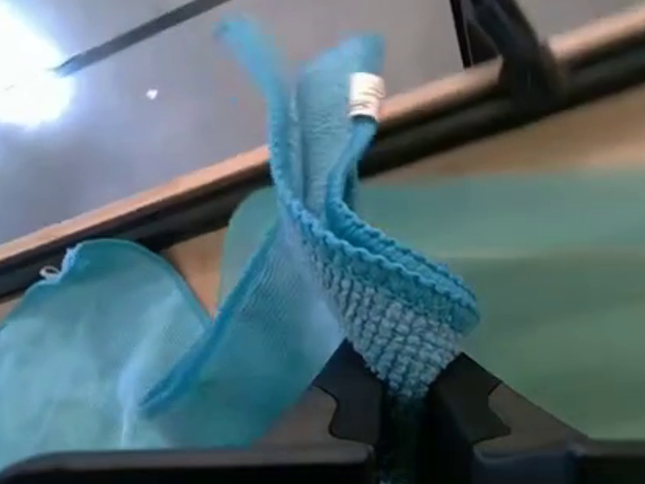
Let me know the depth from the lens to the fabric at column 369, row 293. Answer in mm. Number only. 86
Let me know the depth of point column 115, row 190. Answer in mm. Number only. 1589
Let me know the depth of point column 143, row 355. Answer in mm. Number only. 285
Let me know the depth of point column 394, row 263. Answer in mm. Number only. 86
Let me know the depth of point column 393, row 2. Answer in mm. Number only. 1469
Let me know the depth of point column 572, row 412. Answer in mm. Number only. 201
